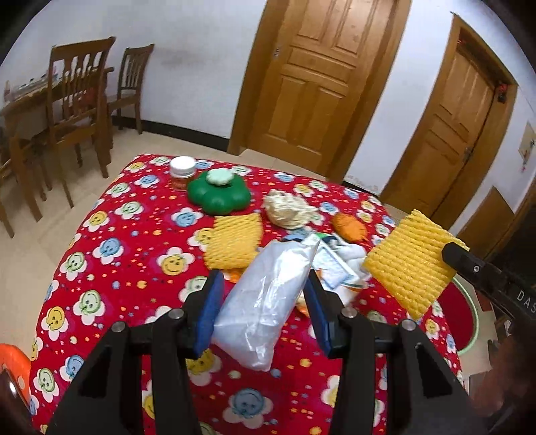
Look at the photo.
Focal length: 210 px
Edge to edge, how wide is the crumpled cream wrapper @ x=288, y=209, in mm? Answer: roughly 49 millimetres
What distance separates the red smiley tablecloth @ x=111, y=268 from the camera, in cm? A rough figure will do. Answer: roughly 17 centimetres
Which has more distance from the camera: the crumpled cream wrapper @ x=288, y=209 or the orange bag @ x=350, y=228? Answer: the orange bag
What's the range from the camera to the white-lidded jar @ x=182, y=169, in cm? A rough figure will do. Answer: roughly 28 centimetres
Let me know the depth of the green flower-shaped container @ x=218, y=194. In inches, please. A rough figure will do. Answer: roughly 11 inches
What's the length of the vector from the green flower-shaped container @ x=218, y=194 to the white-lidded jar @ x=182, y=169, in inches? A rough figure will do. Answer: roughly 3 inches
